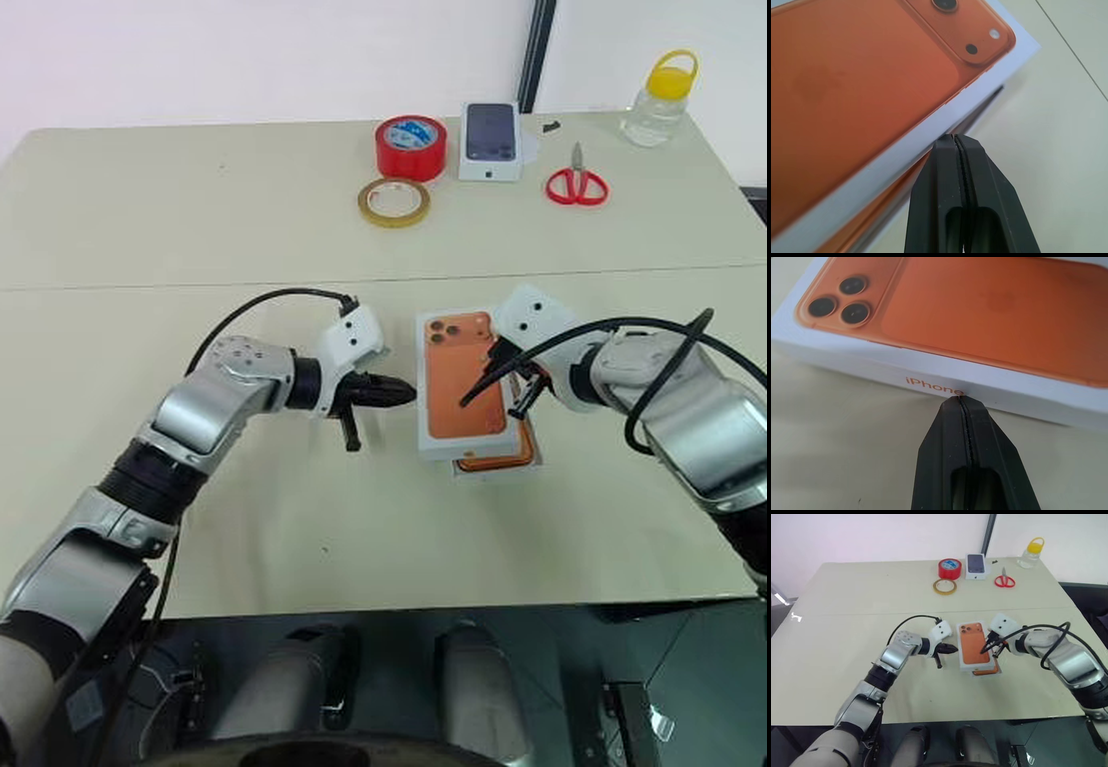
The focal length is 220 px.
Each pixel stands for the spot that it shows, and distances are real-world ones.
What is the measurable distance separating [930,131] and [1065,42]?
0.200 metres

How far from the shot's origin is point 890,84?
3.79 inches

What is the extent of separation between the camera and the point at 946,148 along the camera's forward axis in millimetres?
79

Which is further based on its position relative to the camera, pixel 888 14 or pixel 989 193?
pixel 888 14

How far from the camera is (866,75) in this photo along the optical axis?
3.71 inches

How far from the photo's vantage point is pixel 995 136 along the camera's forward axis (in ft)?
0.531

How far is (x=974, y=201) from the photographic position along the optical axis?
0.060m

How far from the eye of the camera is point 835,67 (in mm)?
91

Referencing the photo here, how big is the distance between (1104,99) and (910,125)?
0.721 ft

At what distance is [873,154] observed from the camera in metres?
0.085

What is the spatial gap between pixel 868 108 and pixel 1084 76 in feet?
0.717

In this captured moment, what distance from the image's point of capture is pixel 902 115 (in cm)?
9.3

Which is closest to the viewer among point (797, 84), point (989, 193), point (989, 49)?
point (989, 193)

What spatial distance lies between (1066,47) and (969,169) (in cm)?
21.1

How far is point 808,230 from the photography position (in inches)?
2.85

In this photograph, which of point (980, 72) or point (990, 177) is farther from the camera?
point (980, 72)

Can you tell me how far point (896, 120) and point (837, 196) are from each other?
1.45 inches

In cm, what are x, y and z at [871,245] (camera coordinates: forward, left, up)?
(10.6, 3.4, -5.9)

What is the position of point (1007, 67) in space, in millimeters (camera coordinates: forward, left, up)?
(120, -37, 32)

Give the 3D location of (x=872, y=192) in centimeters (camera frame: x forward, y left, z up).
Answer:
(8.2, 2.5, -2.5)

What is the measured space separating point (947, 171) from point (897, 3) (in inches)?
3.71

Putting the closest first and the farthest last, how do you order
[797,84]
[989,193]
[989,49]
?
1. [989,193]
2. [797,84]
3. [989,49]
